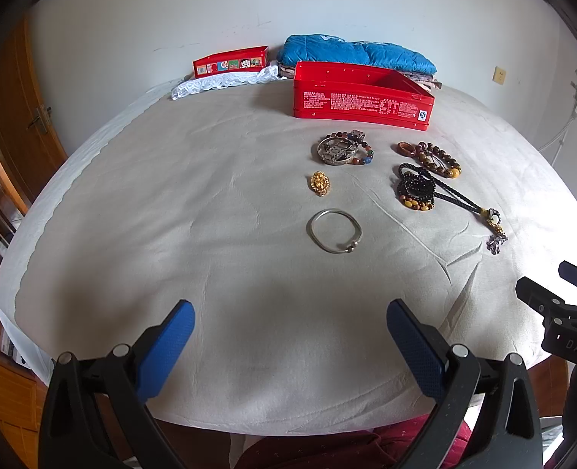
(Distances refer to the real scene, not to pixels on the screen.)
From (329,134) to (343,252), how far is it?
0.673 ft

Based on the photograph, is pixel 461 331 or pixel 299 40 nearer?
pixel 461 331

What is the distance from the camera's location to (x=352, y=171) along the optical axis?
0.839ft

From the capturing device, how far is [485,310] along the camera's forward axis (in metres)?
0.14

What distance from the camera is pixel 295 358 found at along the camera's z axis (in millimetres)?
137

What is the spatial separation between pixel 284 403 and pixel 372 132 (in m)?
0.36

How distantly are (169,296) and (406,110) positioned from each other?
1.387ft

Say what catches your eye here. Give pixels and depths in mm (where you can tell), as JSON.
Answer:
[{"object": "thin silver bangle", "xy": [334, 231]}, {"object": "small gold pendant", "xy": [320, 183], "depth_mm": 235}, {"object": "open red rectangular tin box", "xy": [360, 97], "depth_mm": 316}, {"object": "pale grey sheet", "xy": [176, 217], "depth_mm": 221}, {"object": "multicoloured bead bracelet", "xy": [343, 153]}]

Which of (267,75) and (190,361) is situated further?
(267,75)

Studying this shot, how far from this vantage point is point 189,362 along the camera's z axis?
5.31 inches

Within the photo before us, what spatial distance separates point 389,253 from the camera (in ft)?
0.60

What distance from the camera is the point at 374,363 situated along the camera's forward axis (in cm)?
13.0

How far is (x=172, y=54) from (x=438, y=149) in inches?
39.83

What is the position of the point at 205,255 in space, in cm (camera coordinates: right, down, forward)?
(-7.1, 1.8, 19.0)

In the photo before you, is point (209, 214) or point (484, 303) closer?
point (484, 303)

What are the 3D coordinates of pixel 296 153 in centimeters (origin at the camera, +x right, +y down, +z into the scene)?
(1.0, -10.2, 28.2)

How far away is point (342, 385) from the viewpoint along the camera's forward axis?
0.404ft

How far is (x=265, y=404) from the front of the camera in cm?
11.7
